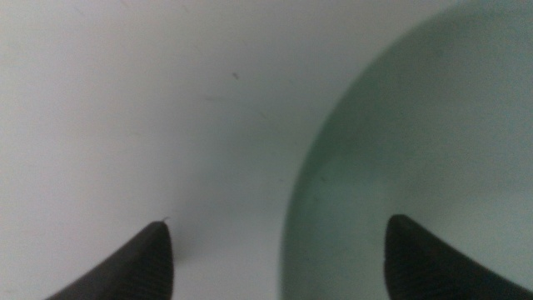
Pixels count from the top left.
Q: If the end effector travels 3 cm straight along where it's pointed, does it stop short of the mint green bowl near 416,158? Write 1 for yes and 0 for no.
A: 1
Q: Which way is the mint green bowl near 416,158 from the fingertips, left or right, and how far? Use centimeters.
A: right 5.7 cm
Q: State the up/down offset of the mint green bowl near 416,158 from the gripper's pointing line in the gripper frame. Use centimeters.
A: up 1.4 cm
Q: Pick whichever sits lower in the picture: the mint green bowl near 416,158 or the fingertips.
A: the fingertips
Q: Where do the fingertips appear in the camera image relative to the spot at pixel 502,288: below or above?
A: above
